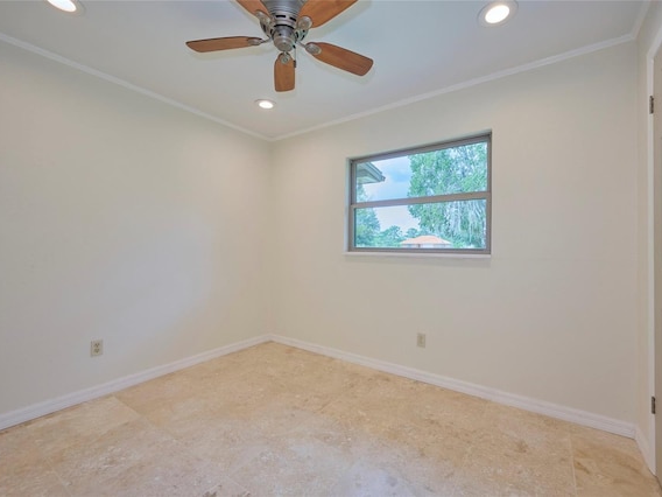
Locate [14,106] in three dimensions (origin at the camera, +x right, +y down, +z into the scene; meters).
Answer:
(-2.05, -0.92, 2.12)

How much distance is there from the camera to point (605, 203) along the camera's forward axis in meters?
1.92

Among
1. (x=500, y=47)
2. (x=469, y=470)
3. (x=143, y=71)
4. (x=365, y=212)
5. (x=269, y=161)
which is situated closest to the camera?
(x=469, y=470)

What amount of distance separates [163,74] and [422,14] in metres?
1.93

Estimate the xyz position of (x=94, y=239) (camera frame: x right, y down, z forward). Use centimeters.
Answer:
(-180, -7, 247)

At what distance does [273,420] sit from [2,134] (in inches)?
99.6

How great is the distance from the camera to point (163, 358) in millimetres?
2882

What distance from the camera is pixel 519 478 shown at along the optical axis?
60.6 inches

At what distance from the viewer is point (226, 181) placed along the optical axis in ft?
11.1

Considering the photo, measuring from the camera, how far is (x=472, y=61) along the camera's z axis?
85.1 inches

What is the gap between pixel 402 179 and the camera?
2.94 m

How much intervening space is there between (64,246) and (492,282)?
3148mm

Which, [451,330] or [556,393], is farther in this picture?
[451,330]

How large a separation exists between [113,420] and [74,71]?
8.10 feet

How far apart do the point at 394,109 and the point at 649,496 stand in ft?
9.71

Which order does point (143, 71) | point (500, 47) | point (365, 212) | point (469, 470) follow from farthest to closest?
1. point (365, 212)
2. point (143, 71)
3. point (500, 47)
4. point (469, 470)

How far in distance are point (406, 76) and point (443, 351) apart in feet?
7.23

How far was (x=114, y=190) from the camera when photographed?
2.57 metres

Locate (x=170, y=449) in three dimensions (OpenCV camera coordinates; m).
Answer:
(-0.90, 1.14, 1.82)

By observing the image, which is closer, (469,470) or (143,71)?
(469,470)

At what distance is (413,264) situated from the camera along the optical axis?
8.95 feet

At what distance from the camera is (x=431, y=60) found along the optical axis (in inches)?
85.2

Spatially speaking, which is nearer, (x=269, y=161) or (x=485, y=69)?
(x=485, y=69)
